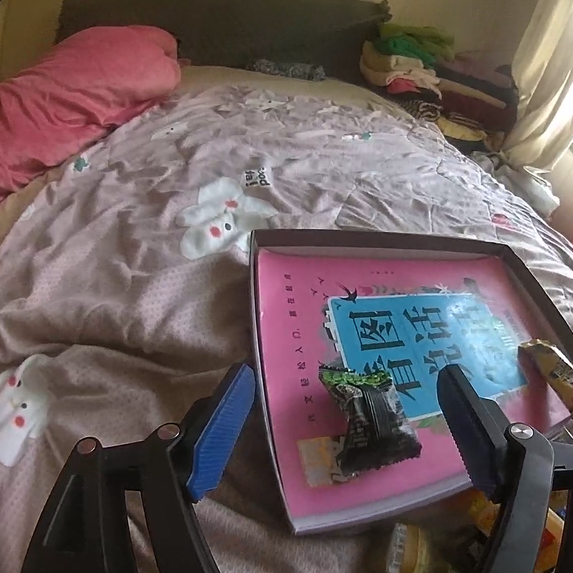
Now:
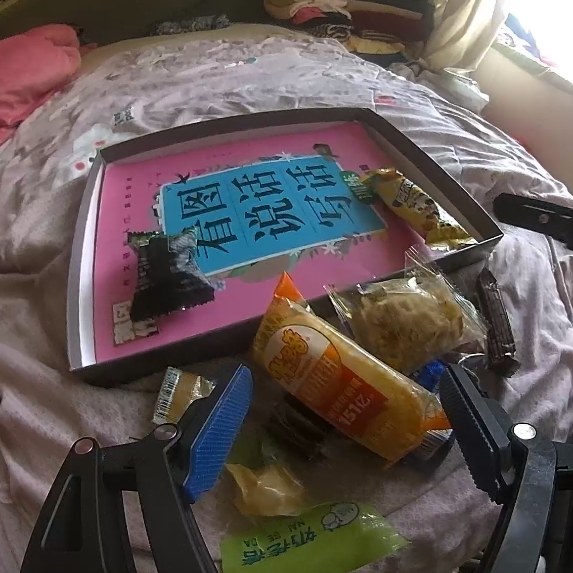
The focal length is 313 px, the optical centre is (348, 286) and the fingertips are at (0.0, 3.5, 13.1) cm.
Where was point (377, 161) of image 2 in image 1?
[515, 306]
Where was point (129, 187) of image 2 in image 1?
[290, 289]
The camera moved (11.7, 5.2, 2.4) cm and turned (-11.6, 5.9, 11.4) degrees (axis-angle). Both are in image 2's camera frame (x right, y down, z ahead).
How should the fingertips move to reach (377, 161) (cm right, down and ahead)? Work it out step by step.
In image 1: (515, 306)
Lens distortion: too large to triangulate
Estimated depth ≈ 29.9 cm
Right of the camera ≈ 2.9 cm
Down from the camera ≈ -12.6 cm
Offset = (right, down, depth) - fingertips = (2.9, -12.6, 29.9) - (0.0, 3.5, 13.1) = (2.9, -16.1, 16.8) cm
Is that point where the fingertips would close? no
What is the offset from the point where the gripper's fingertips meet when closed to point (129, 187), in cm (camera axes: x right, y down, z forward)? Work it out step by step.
In image 1: (290, 289)
Lens distortion: too large to triangulate
Estimated depth ≈ 21.6 cm
Right of the camera ≈ -19.3 cm
Down from the camera ≈ -8.7 cm
Offset = (right, down, depth) - fingertips = (-19.3, -8.7, 21.6) - (0.0, 3.5, 13.1) = (-19.3, -12.2, 8.5) cm
Is that point where the fingertips would close? no
